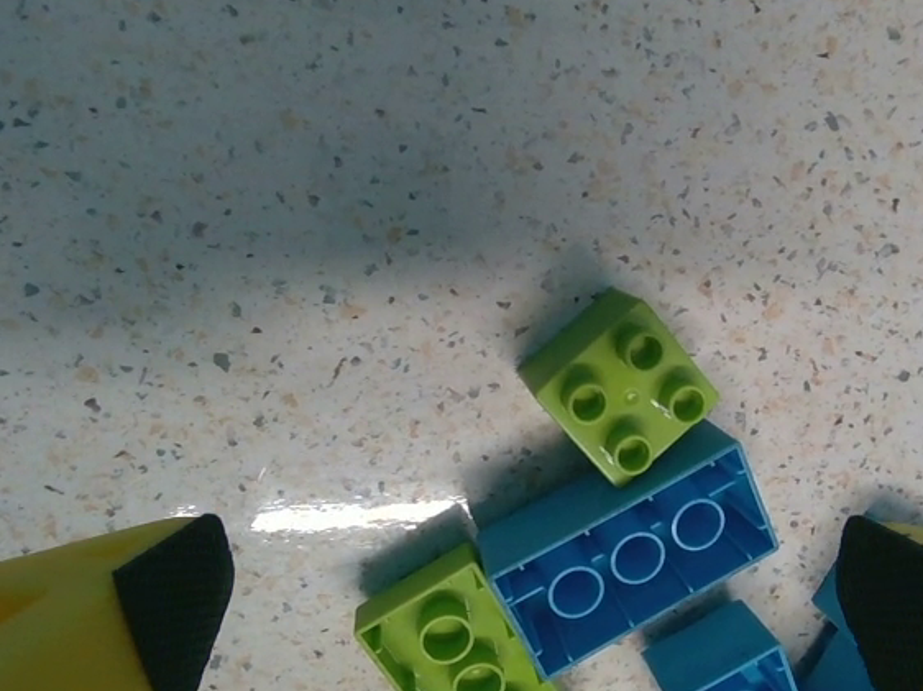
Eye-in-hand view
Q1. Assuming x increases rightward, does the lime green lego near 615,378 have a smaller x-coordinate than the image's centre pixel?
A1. no

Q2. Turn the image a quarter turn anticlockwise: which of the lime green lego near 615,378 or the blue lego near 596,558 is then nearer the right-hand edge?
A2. the blue lego

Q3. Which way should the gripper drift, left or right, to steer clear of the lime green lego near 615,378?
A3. left

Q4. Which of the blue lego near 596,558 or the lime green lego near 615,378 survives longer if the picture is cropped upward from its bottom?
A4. the lime green lego

